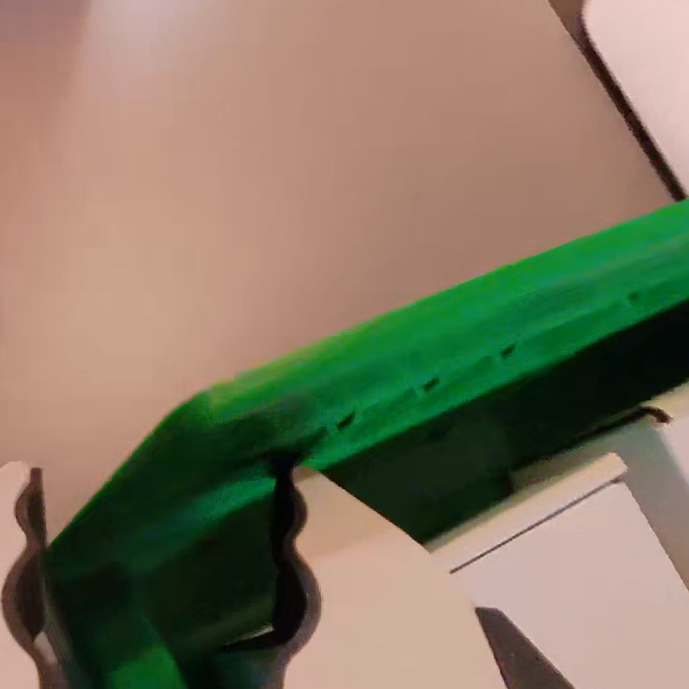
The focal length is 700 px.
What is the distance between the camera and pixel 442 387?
174 mm

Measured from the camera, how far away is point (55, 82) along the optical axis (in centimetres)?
23.5

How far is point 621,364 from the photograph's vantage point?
29.7 cm

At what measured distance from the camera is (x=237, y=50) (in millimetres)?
286

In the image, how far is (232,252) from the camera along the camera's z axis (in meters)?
0.24

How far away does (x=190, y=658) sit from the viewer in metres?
0.17

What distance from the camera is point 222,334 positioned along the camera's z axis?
0.735 ft

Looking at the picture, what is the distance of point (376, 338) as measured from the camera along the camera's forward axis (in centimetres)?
11.3

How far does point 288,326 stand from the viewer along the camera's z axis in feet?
0.79
